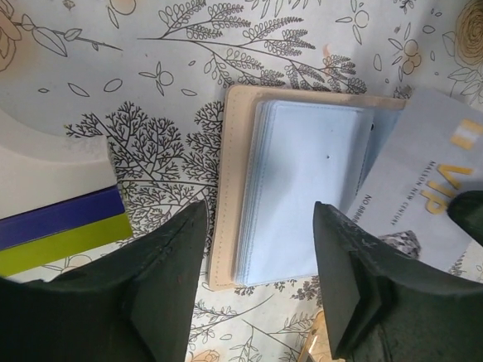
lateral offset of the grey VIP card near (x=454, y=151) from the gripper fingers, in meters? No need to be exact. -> 0.08 right
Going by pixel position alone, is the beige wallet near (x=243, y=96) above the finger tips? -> yes
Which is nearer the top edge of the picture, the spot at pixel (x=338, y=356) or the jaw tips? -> the jaw tips
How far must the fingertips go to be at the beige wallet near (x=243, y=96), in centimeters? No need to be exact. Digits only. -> 5
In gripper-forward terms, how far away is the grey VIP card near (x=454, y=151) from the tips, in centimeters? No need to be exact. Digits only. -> 2
